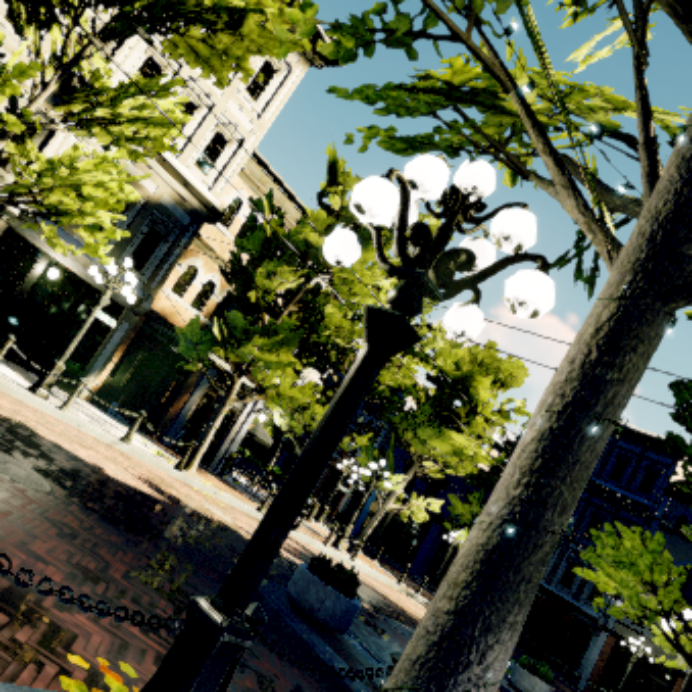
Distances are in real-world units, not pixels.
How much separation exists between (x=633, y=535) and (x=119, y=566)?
1019cm

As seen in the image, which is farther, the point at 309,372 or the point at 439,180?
the point at 309,372

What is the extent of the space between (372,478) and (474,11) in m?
22.2

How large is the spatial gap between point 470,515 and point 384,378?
1997cm

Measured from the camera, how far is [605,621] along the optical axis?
38.3m

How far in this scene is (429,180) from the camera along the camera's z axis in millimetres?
3415

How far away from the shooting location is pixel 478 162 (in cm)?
379

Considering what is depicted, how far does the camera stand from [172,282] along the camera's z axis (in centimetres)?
2058

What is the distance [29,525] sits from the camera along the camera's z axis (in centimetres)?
611

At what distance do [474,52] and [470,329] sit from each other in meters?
2.02

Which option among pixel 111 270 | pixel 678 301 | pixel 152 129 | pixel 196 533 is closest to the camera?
pixel 678 301

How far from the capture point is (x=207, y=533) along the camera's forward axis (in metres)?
11.8

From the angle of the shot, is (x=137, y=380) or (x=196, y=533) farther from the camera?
(x=137, y=380)

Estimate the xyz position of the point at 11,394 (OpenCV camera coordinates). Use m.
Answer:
(-6.87, 0.98, 12.71)

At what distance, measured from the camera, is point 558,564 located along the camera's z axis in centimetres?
4078

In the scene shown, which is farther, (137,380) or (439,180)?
(137,380)

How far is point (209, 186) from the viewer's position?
66.4 feet

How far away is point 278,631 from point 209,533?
390 cm

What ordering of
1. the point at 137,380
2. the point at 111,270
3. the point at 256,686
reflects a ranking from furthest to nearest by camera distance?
the point at 137,380, the point at 111,270, the point at 256,686

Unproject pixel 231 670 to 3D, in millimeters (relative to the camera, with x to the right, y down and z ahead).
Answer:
(-692, 1867, 3930)

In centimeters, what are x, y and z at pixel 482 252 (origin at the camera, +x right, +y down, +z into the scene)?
(79, -58, 400)

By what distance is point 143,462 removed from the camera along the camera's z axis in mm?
15705

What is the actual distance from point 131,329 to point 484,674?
18291mm
